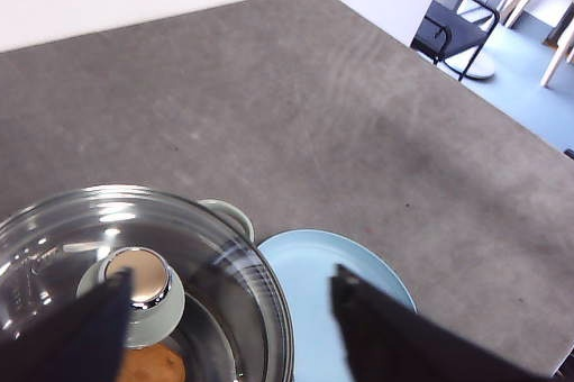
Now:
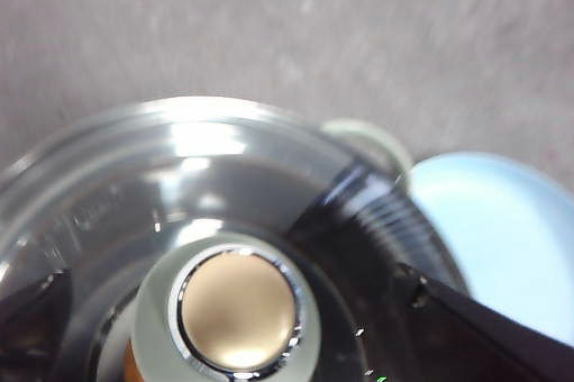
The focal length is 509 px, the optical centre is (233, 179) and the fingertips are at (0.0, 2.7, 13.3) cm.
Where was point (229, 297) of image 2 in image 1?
[131, 270]
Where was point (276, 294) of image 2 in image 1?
[157, 268]
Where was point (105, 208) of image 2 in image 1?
[51, 259]
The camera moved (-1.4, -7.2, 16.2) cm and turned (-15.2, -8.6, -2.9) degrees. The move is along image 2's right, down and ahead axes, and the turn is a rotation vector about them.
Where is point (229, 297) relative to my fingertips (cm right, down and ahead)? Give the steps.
In image 1: (131, 270)
Lens distortion: small
Corrected for the turn = (131, 270) rotated by (15.2, 8.6, 2.9) degrees = (209, 130)
Disparity in y = 130 - 297 = -167 px
Pixels from centre = 130 - 179 = -49 px
Depth = (focal length × move down - pixels from centre × move ahead) / disparity = (509 × (-7.2) - (-49) × 16.2) / (-167) = (-3664.8 - (-793.8)) / (-167) = -2871 / (-167) = 17.2 cm
Right of the camera = (x - centre x) × depth / focal length = (229 - 233) × 17.2 / 509 = -0.1 cm
Down from the camera = (y - centre y) × depth / focal length = (297 - 179) × 17.2 / 509 = 4.0 cm
Offset = (right, down, depth) - fingertips = (-0.1, 4.0, 17.2) - (0.0, 2.7, 13.3) = (-0.1, 1.3, 3.9) cm
If I closed now, would that point be between the fingertips? no
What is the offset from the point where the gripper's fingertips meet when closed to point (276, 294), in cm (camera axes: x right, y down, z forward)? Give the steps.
In image 1: (157, 268)
Lens distortion: small
Corrected for the turn = (157, 268) rotated by (15.2, 8.6, 2.9) degrees = (234, 130)
Disparity in y = 130 - 294 = -164 px
Pixels from centre = 130 - 179 = -49 px
Depth = (focal length × move down - pixels from centre × move ahead) / disparity = (509 × (-7.2) - (-49) × 16.2) / (-164) = (-3664.8 - (-793.8)) / (-164) = -2871 / (-164) = 17.5 cm
Right of the camera = (x - centre x) × depth / focal length = (276 - 233) × 17.5 / 509 = 1.5 cm
Down from the camera = (y - centre y) × depth / focal length = (294 - 179) × 17.5 / 509 = 4.0 cm
Offset = (right, down, depth) - fingertips = (1.5, 4.0, 17.5) - (0.0, 2.7, 13.3) = (1.5, 1.3, 4.2) cm
If I closed now, would that point be between the fingertips? no
